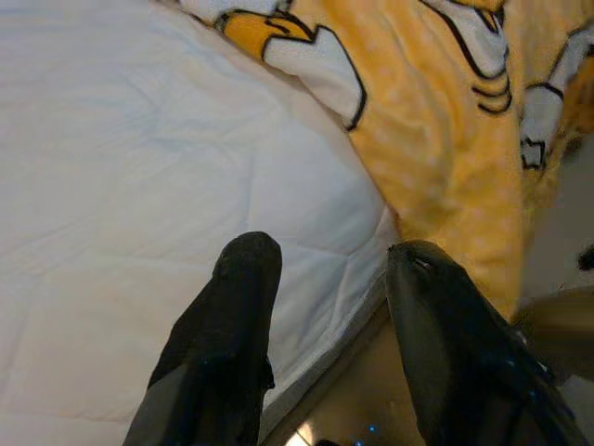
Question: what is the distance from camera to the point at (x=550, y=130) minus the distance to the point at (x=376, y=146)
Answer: 13.9 centimeters

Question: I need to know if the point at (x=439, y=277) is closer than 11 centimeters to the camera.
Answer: yes

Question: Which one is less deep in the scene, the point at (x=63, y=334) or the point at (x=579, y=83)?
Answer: the point at (x=63, y=334)

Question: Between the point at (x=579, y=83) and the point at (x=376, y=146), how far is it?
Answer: 34.0 centimeters

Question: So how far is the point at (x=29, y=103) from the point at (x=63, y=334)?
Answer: 23.3 centimeters

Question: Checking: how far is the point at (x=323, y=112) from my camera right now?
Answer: 33.6 centimeters

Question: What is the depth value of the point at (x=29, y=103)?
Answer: 35.4 centimeters

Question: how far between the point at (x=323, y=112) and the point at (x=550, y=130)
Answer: 30.5 centimeters

